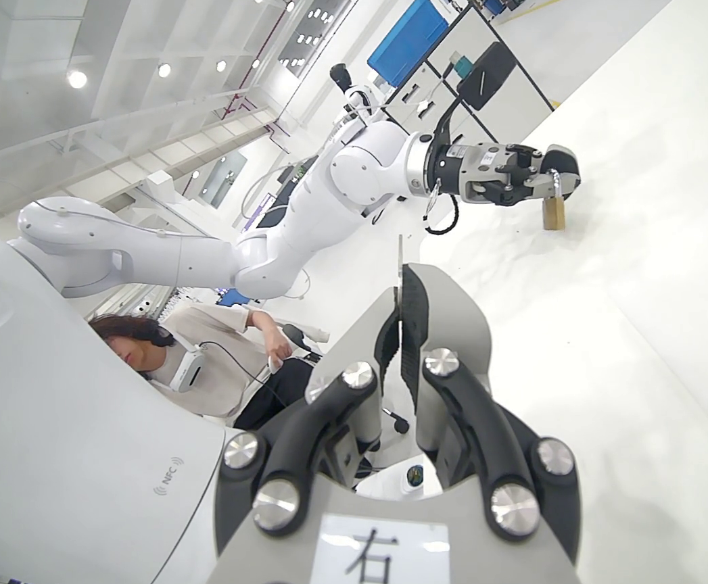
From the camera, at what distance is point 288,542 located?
0.065 m

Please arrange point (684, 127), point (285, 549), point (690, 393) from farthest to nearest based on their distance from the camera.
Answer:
1. point (684, 127)
2. point (690, 393)
3. point (285, 549)

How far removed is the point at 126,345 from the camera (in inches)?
43.41

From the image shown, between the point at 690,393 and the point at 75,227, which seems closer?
the point at 690,393

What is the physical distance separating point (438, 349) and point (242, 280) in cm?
52.9

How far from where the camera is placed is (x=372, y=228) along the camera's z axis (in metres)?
3.756

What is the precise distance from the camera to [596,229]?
31.4 cm

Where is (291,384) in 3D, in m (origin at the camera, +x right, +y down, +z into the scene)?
(-0.238, 0.365, 1.316)

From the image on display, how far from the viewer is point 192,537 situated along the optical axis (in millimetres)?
385

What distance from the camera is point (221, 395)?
4.163ft

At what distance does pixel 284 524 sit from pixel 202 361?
130.5cm

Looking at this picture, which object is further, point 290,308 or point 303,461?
point 290,308

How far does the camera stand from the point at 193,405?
1211 millimetres

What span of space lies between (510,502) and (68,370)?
18.14 inches

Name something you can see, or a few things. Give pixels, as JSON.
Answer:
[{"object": "thin metal key", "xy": [400, 258]}]

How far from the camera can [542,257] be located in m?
0.361

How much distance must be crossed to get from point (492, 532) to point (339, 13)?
7787 millimetres

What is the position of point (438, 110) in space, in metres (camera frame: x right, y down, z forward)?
(0.532, -1.124, 1.915)
